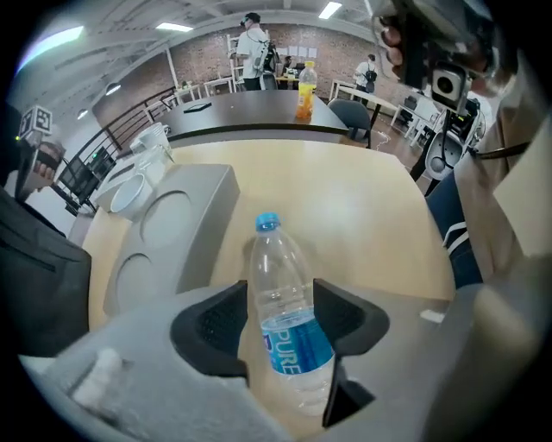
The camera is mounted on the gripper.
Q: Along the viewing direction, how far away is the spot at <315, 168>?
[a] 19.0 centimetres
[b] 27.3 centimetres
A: [b] 27.3 centimetres
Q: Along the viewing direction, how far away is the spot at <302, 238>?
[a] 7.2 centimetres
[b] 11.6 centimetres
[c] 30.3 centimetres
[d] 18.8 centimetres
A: [d] 18.8 centimetres
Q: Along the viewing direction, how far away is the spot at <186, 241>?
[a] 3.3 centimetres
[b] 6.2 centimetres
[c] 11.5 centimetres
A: [c] 11.5 centimetres
